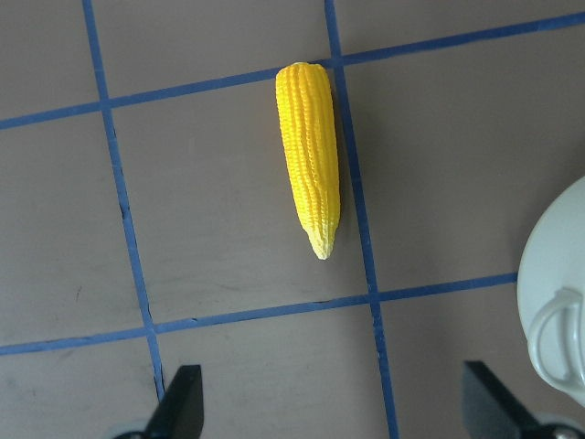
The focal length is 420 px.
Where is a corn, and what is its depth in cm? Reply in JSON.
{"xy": [303, 91], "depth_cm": 37.6}
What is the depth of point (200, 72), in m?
0.425
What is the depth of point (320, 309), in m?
0.440
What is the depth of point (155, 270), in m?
0.447
